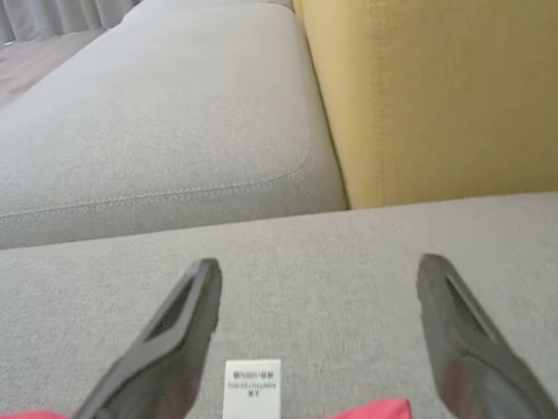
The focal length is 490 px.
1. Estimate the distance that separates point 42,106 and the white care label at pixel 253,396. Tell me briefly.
Straight line: 0.708 m.
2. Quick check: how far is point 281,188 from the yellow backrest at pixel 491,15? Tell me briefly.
It's about 0.272 m.
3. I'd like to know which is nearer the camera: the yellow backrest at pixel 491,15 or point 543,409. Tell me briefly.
Point 543,409 is nearer the lens.
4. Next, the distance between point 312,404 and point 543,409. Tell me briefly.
Roughly 0.180 m.
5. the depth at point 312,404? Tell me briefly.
The depth is 0.232 m.
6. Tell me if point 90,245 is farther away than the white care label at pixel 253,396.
yes
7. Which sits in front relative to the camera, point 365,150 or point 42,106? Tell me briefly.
Point 365,150 is nearer the lens.
